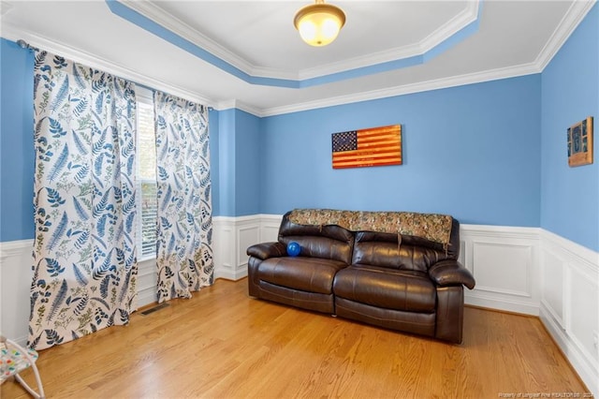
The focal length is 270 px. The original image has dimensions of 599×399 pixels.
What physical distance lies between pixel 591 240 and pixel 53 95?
4.14 metres

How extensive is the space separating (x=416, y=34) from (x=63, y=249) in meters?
3.70

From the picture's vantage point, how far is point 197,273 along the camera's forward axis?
354 cm

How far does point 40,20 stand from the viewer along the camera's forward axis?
2.03 metres

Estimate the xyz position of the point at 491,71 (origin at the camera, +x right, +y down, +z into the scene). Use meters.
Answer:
(2.04, -1.36, 2.89)

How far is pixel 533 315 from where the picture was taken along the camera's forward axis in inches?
109

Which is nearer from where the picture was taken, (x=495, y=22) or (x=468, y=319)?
(x=495, y=22)

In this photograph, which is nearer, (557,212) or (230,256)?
(557,212)

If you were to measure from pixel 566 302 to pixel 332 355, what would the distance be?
6.06 ft

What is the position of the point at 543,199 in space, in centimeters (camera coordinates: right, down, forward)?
(241, 0, 270)

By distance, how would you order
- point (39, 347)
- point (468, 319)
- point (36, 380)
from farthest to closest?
point (468, 319), point (39, 347), point (36, 380)

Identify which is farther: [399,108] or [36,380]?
[399,108]

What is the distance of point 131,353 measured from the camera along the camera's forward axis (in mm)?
2176

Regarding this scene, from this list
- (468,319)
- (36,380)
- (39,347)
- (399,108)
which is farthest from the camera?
(399,108)

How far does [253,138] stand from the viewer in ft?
14.0

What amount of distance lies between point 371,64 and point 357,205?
171cm

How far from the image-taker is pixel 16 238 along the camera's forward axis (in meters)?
2.14

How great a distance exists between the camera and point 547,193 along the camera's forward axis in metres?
2.57

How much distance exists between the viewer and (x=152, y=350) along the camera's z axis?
2.22 meters

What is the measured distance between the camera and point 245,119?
4105 millimetres

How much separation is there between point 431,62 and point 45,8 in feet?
10.5

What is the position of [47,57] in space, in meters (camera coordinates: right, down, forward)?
(-2.07, -1.17, 2.24)

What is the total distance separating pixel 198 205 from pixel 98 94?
159 cm
